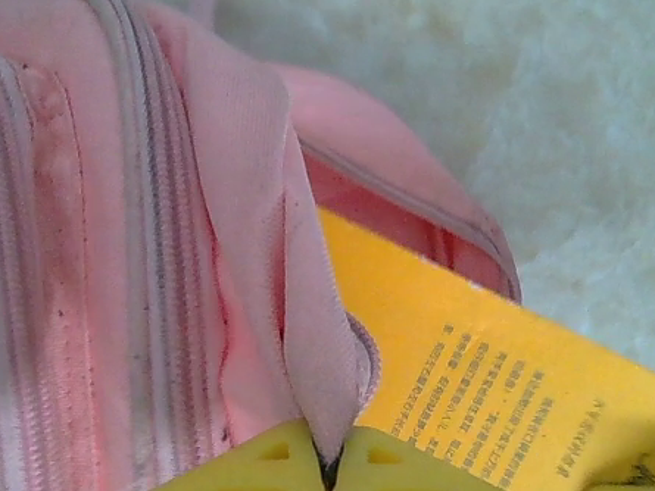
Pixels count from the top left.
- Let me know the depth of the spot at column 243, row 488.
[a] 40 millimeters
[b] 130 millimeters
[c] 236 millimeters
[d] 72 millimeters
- d
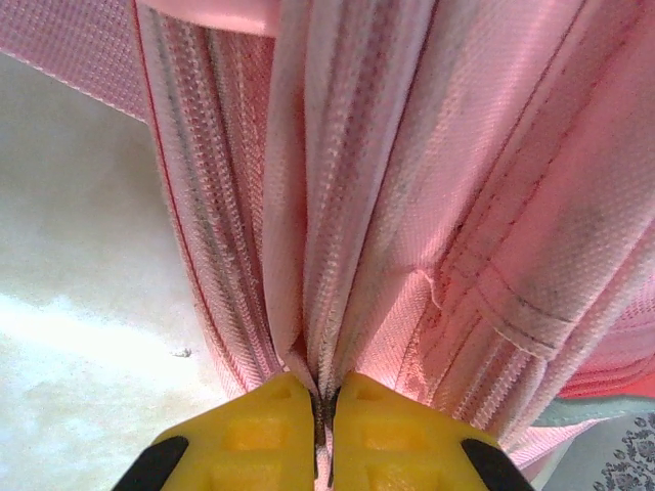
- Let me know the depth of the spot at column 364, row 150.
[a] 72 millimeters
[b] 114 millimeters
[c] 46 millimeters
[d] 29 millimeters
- a
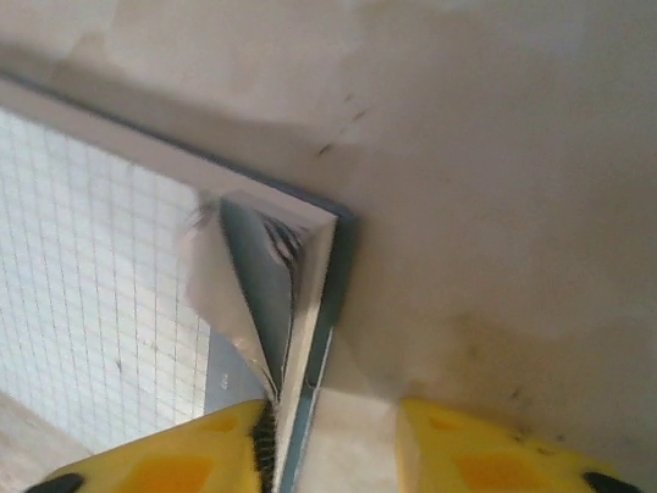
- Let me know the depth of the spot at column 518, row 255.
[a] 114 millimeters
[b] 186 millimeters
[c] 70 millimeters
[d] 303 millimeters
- c
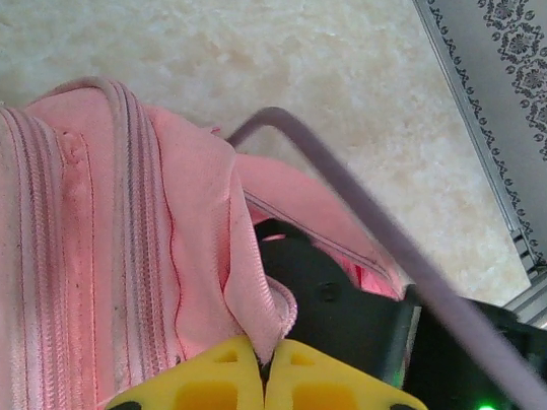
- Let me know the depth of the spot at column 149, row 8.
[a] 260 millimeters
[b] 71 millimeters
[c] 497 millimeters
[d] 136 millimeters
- c
